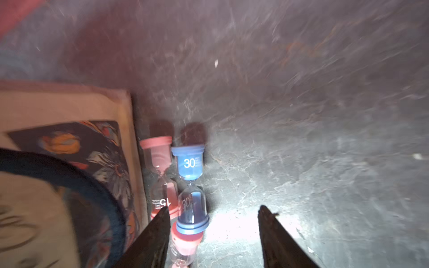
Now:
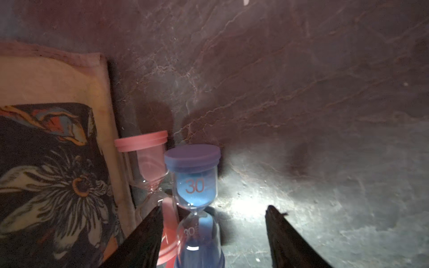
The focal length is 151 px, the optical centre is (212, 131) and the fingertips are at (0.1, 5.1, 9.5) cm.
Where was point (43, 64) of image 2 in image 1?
[96, 97]
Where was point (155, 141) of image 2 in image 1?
[165, 141]
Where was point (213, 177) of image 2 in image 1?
[200, 160]
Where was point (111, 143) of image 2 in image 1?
[130, 148]
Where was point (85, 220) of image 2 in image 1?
[121, 190]
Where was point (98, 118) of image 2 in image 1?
[122, 132]
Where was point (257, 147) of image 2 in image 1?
[226, 143]
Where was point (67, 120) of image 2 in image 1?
[111, 130]
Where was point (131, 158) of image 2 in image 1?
[147, 154]
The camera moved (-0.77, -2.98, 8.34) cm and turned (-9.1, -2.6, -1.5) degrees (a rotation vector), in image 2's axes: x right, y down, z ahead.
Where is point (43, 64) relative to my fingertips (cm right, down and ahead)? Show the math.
In image 1: (96, 97)
Lens distortion: small
Without the rotation = (96, 97) rotated by (9.1, 2.6, 1.5) degrees = (102, 69)
Parallax in x = 102 - 43 = 59 px
Pixels from centre = 102 - 212 = -110 px
Depth = (focal length * move right - pixels from centre * move ahead) / parallax = (151 * (-0.77) - (-110) * 8.34) / 59 = (-116.27 - (-917.4)) / 59 = 801.13 / 59 = 13.6 cm
Right of the camera ~ -15.3 cm
Down from the camera ~ -5.7 cm
From the fingertips = (right, down, depth) - fingertips = (-15.3, -5.7, 13.6) - (0.1, 5.1, 9.5) = (-15.4, -10.8, 4.1) cm
Is that point where the fingertips would close? no
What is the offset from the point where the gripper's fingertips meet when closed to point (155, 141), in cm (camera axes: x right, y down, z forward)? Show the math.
In image 1: (165, 141)
Lens distortion: small
Without the rotation = (165, 141) rotated by (9.1, 2.6, 1.5) degrees = (172, 116)
Parallax in y = 116 - 141 = -25 px
Pixels from centre = 116 - 131 = -15 px
Depth = (focal length * move down - pixels from centre * move ahead) / parallax = (151 * (-2.98) - (-15) * 8.34) / (-25) = (-449.98 - (-125.1)) / (-25) = -324.88 / (-25) = 13.0 cm
Right of the camera = (x - centre x) * depth / focal length = (155 - 212) * 13.0 / 151 = -4.9 cm
Down from the camera = (y - centre y) * depth / focal length = (141 - 131) * 13.0 / 151 = 0.9 cm
From the fingertips = (right, down, depth) - fingertips = (-4.9, 0.9, 13.0) - (0.1, 5.1, 9.5) = (-5.0, -4.2, 3.5) cm
Is that point where the fingertips would close? no
